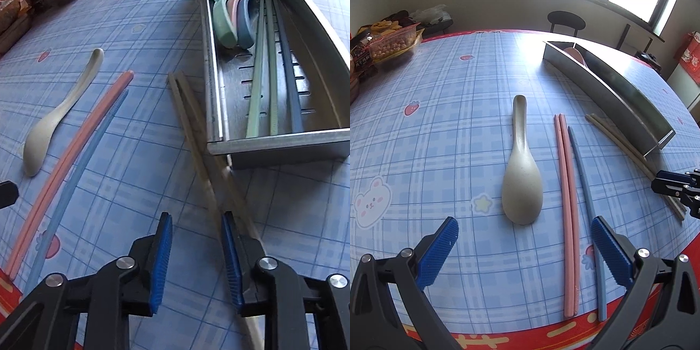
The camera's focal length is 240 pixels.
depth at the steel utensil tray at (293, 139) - 10.2 cm
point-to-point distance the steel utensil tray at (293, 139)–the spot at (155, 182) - 9.4 cm
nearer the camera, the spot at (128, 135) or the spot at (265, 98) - the spot at (265, 98)
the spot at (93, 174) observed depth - 18.0 cm
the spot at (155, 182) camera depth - 16.2 cm
